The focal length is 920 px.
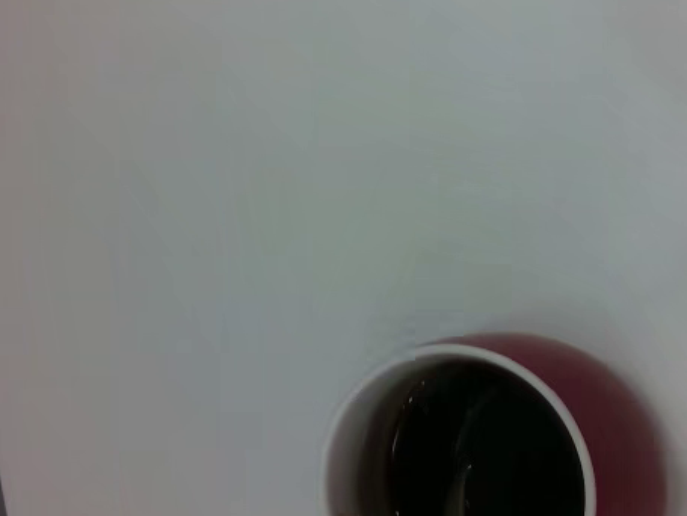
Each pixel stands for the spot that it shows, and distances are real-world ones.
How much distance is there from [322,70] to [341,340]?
0.12m

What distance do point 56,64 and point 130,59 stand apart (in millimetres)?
50

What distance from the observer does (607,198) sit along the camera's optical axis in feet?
1.07

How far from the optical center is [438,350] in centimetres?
25.5

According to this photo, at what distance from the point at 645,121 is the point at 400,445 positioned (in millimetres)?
140

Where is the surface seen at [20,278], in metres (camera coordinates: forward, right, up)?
(0.460, -0.163, -0.010)

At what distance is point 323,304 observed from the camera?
0.37 metres

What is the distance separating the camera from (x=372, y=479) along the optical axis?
295mm

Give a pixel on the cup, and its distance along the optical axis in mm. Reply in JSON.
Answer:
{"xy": [485, 474], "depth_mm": 329}

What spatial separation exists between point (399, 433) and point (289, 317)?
0.09m

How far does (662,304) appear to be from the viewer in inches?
12.36

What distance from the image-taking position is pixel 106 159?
443 mm

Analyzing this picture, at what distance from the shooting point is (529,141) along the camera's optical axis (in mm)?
343

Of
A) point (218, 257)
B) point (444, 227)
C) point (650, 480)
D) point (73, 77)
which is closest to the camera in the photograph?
point (650, 480)

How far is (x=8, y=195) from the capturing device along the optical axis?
472 mm

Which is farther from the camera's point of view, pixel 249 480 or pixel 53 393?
pixel 53 393

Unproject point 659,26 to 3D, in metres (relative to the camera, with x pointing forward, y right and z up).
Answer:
(0.328, 0.110, 0.081)

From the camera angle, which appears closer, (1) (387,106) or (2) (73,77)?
(1) (387,106)
